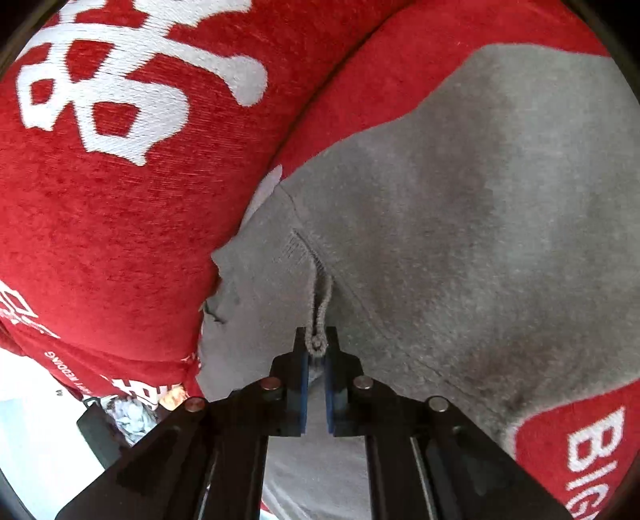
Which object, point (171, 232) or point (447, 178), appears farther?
point (171, 232)

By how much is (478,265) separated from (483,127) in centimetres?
5.8

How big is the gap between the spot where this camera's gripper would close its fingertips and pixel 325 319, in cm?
1.5

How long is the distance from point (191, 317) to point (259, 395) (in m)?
0.343

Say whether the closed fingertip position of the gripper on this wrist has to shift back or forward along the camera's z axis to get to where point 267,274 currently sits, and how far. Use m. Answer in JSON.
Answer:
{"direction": "forward", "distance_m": 0.056}

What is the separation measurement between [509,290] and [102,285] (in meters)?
0.329

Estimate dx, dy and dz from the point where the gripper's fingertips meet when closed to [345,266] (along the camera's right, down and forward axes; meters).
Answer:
(0.015, -0.039, 0.001)

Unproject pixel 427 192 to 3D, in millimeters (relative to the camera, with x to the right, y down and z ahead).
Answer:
(48, -34, 95)

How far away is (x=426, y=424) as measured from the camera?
0.060 meters

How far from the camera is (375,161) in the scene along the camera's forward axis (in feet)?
0.368

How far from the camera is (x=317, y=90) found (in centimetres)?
14.9

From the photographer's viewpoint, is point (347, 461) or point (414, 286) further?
point (347, 461)

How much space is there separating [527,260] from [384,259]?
65 mm

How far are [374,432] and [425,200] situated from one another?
0.295 ft

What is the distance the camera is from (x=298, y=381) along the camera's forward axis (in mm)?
84

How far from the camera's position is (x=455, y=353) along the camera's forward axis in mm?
88

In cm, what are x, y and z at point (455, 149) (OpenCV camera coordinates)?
(5.9, -5.1, 8.3)

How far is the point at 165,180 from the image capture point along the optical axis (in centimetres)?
15.0

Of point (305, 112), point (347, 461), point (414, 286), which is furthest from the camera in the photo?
point (305, 112)

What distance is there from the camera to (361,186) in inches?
4.71

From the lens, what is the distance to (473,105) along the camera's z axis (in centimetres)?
7.2

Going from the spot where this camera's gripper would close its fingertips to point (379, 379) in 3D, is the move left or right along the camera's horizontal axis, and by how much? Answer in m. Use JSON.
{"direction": "right", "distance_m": 0.032}

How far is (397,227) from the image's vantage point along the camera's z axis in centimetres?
10.7

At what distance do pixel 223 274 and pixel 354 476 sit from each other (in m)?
0.221

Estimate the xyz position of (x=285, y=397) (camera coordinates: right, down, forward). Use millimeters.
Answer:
(-10, 43, 76)

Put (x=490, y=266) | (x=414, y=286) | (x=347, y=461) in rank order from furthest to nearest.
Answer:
(x=347, y=461) > (x=414, y=286) > (x=490, y=266)
